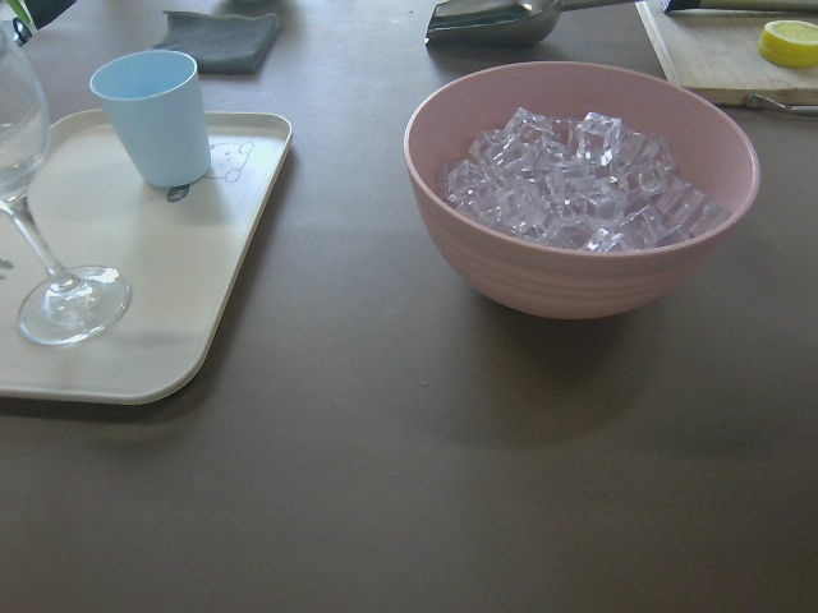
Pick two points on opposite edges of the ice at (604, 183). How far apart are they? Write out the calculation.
Real size ~ 16.3 cm
Edge pixels: (453, 164), (706, 196)
Size in the image = sqrt((706 - 453)**2 + (196 - 164)**2) = 255 px
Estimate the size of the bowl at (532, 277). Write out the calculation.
Real size ~ 19.3 cm
Edge pixels: (413, 190), (757, 190)
Size in the image = 757 - 413 = 344 px
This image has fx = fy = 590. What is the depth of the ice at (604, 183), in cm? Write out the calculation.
Distance = focal length * real size / size in the image = 590 * 16.3 / 255 = 37.7 cm
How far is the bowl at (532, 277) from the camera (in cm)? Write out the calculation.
Distance = focal length * real size / size in the image = 590 * 19.3 / 344 = 33.1 cm
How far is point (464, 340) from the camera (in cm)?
38.2
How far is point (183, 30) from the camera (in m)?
0.678
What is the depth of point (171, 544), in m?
0.297
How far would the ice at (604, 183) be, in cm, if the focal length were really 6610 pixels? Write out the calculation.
Distance = focal length * real size / size in the image = 6610 * 16.3 / 255 = 422.5 cm
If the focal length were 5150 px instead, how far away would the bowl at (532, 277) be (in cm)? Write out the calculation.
Distance = focal length * real size / size in the image = 5150 * 19.3 / 344 = 288.9 cm
